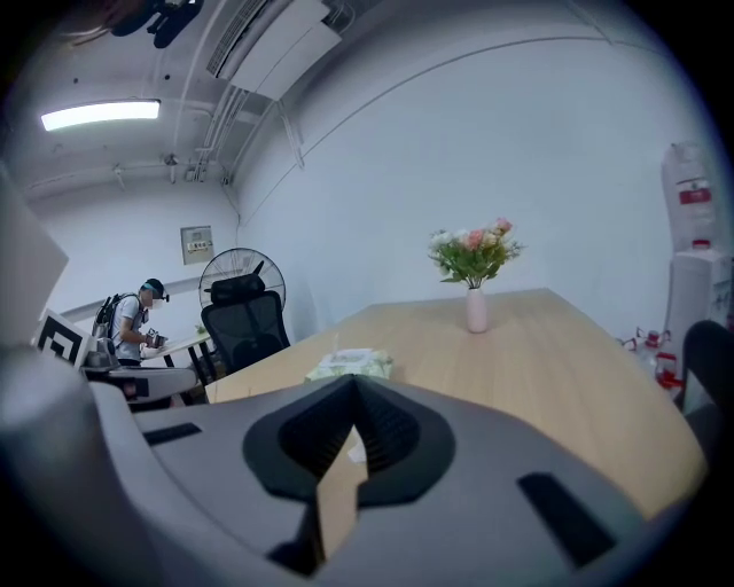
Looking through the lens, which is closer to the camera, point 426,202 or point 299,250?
point 426,202

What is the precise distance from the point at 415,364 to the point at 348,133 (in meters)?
1.450

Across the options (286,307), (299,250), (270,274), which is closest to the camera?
(270,274)

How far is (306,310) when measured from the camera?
1674 millimetres

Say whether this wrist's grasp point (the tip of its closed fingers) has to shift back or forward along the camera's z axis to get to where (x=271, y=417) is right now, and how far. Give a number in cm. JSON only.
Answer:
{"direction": "back", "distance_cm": 5.0}

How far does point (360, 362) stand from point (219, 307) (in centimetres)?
106.2

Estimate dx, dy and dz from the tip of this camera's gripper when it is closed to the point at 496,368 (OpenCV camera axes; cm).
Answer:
(27.1, 9.5, 16.5)

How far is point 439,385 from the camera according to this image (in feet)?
0.930

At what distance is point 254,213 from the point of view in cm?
196.8

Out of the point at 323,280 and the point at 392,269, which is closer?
the point at 392,269

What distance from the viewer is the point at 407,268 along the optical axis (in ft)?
3.220

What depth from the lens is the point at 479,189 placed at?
0.658 metres

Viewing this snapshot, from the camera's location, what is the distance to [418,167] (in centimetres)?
79.9

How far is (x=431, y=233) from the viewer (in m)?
0.854

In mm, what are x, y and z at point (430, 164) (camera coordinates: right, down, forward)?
(370, -680, 756)

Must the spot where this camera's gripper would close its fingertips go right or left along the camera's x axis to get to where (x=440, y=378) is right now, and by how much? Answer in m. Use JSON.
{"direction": "right", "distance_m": 0.164}

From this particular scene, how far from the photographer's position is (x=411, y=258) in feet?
3.134

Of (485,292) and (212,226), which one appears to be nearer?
(485,292)

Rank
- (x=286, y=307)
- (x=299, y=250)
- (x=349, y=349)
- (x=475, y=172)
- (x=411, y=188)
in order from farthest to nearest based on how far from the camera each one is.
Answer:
(x=286, y=307), (x=299, y=250), (x=411, y=188), (x=475, y=172), (x=349, y=349)

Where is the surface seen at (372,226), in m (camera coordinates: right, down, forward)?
(0.072, -0.421, 1.051)

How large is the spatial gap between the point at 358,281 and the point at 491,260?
36.34 inches

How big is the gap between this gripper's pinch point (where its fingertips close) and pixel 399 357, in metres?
0.354

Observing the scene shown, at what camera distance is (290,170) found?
1397 mm

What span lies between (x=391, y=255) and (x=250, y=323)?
0.995m

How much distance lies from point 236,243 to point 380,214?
248.2cm

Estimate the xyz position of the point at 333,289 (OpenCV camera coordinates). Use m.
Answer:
(-0.223, -0.027, 1.385)

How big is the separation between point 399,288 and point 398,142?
88.1cm
